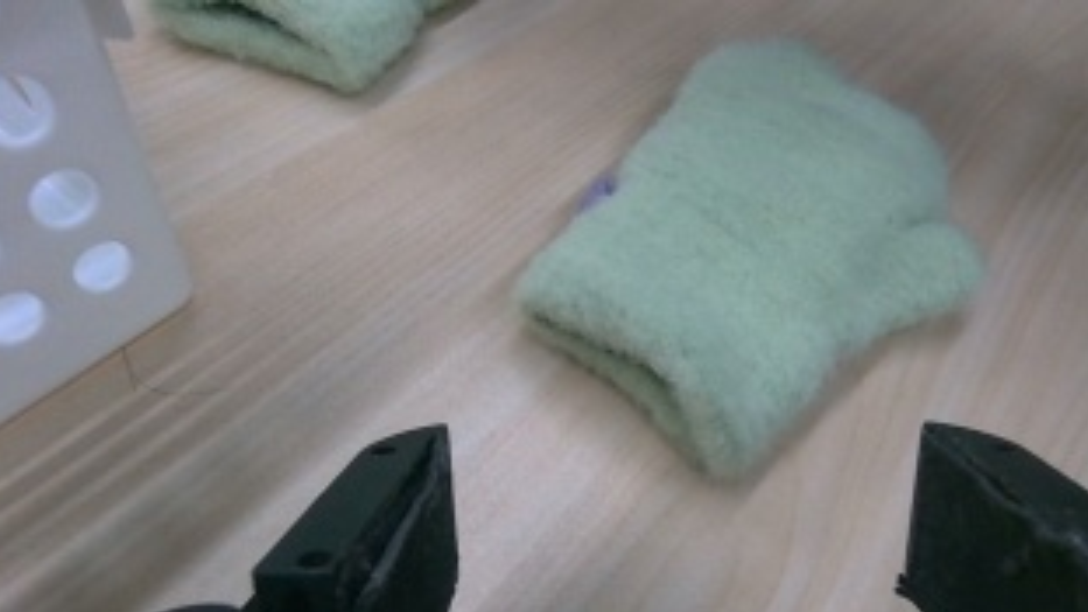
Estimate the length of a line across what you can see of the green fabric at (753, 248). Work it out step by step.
Physical size ≈ 6.8 cm
Edge pixels: (635, 149), (865, 343)
Size in pixels = √((865 - 635)² + (343 - 149)²) = 301 px
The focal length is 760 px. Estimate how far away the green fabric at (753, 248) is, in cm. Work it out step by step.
Distance from the camera = focal length · physical size / size in pixels = 760 · 6.8 / 301 = 17.2 cm
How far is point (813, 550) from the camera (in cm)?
14.7
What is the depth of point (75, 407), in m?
0.133
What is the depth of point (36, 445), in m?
0.128
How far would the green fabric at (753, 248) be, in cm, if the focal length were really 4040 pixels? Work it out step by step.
Distance from the camera = focal length · physical size / size in pixels = 4040 · 6.8 / 301 = 91.3 cm
